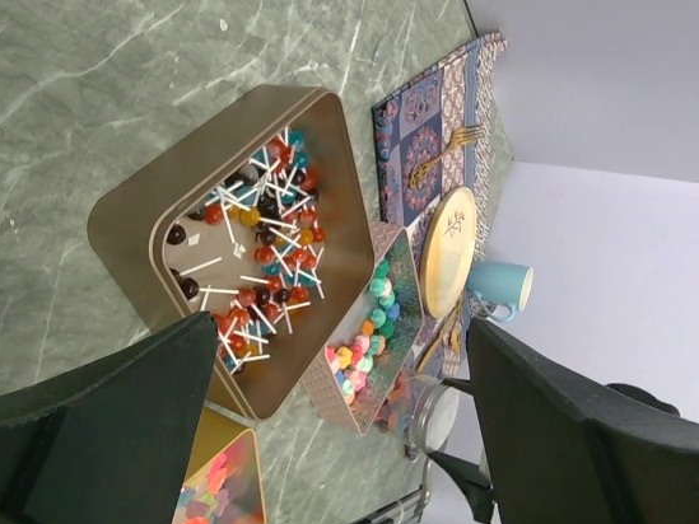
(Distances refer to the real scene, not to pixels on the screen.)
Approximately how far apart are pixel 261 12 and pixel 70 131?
16.7cm

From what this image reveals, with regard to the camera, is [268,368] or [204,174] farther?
[268,368]

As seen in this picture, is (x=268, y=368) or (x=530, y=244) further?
(x=530, y=244)

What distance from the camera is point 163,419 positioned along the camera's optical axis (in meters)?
0.111

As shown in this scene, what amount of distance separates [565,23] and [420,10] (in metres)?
0.249

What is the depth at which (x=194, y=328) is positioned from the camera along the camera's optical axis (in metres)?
0.130

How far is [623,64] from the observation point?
27.63 inches

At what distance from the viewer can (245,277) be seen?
1.278 ft

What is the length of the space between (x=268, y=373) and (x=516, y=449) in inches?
12.35

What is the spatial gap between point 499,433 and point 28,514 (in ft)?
0.300

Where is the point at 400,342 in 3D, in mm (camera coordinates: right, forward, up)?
(64, 619, -101)

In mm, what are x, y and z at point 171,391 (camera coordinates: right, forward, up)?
(-41, 115, -30)

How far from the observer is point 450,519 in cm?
97.0

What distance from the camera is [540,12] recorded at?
0.668 metres

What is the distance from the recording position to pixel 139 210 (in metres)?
0.263

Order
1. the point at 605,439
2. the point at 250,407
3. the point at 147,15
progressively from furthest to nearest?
the point at 250,407, the point at 147,15, the point at 605,439

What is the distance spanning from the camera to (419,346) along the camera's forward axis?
772mm

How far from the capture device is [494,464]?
0.118 metres

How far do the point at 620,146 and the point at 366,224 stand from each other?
0.683 meters

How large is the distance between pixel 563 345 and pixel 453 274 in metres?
0.309

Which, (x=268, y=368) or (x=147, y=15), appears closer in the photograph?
(x=147, y=15)

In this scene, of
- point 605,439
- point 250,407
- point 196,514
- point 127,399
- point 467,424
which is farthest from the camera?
point 467,424

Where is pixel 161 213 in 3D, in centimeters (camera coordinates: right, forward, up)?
(-9.6, 25.6, 2.5)
